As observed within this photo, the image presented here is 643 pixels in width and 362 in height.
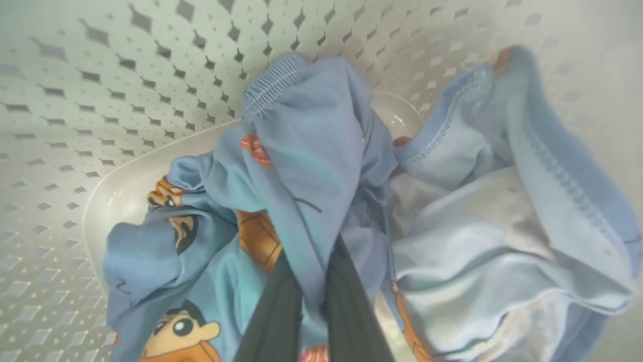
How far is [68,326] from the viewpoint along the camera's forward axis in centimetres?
12.0

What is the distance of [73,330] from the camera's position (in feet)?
0.398

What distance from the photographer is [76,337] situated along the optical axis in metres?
0.122

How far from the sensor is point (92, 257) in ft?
0.456

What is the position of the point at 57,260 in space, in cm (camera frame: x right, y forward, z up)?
(-13.2, 11.7, -4.2)

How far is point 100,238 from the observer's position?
0.467 feet

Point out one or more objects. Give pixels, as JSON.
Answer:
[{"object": "blue clothes", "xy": [311, 151]}]

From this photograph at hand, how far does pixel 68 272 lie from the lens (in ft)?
0.405

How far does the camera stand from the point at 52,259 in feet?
0.378

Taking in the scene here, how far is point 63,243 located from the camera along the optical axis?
4.69 inches
